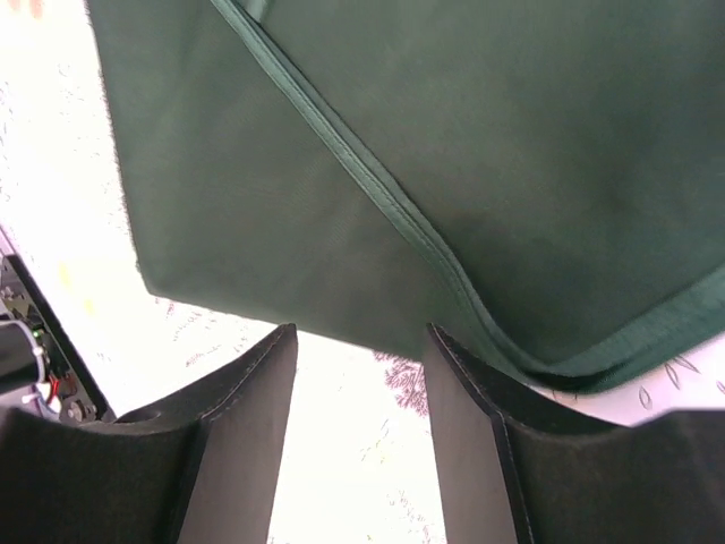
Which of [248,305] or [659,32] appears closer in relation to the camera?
[659,32]

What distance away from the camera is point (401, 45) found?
15.9 cm

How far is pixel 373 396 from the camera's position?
0.20 m

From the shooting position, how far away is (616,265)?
13.5 centimetres

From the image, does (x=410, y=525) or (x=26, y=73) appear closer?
(x=410, y=525)

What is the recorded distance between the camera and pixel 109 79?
0.870 feet

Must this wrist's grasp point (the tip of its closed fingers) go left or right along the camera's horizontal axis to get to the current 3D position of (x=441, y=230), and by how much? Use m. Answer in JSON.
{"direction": "right", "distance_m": 0.031}

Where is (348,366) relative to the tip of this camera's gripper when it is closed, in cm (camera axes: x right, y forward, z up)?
(-0.5, 6.0, -2.3)

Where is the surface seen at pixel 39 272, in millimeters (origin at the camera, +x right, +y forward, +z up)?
(-306, 416, 4)

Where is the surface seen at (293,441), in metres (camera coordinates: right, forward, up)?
(-0.038, 0.245, -0.091)

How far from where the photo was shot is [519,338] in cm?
15.8

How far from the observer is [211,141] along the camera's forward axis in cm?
22.6

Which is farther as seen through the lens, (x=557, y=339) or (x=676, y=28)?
(x=557, y=339)

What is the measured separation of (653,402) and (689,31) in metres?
0.10

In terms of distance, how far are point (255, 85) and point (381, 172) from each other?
78 mm

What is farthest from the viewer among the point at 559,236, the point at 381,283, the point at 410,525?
the point at 410,525

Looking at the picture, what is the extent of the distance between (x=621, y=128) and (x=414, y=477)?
16.1cm

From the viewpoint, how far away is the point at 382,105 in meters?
0.17

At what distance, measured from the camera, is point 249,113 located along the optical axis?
209mm

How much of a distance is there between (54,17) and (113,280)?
0.18 metres

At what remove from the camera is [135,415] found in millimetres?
75

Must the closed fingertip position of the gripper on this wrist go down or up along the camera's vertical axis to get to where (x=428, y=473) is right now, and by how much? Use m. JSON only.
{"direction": "down", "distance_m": 0.067}

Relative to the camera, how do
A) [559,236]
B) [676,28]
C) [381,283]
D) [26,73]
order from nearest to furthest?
[676,28]
[559,236]
[381,283]
[26,73]

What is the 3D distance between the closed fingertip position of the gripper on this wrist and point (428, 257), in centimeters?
4.4

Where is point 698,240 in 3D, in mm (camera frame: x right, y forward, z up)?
(93, 122, 10)

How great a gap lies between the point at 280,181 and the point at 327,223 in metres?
0.03

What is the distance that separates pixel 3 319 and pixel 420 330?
0.47 metres
